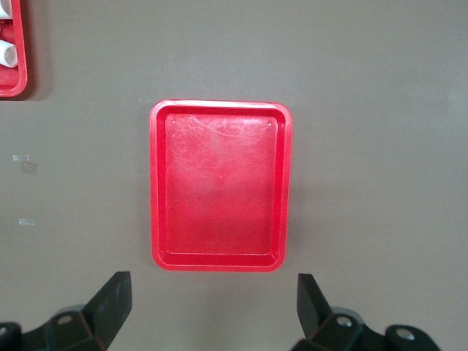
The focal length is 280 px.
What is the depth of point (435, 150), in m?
0.567
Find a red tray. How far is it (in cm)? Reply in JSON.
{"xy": [220, 153], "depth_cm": 56.0}
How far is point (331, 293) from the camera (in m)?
0.608
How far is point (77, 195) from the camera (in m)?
0.569
